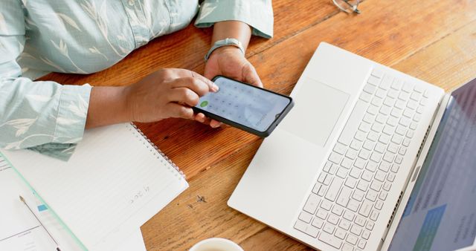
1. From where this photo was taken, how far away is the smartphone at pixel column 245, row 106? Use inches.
approx. 44.0 in
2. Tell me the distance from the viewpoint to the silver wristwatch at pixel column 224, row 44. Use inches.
approx. 48.0 in
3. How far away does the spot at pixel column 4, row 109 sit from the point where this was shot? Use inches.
approx. 43.0 in
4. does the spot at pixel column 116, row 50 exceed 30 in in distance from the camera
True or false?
true
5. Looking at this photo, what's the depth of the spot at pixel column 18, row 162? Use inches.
approx. 43.8 in
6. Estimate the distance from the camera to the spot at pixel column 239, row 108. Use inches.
approx. 44.0 in
